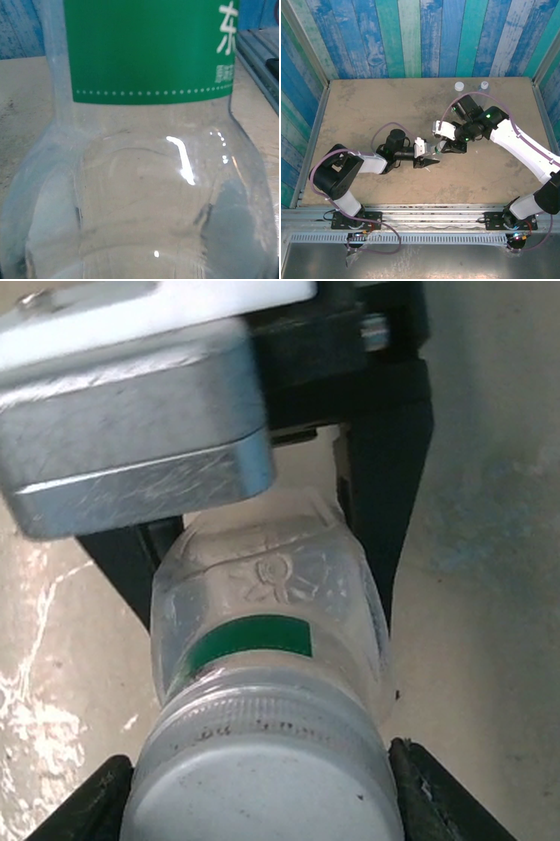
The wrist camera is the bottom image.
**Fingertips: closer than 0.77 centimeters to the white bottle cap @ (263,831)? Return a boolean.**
False

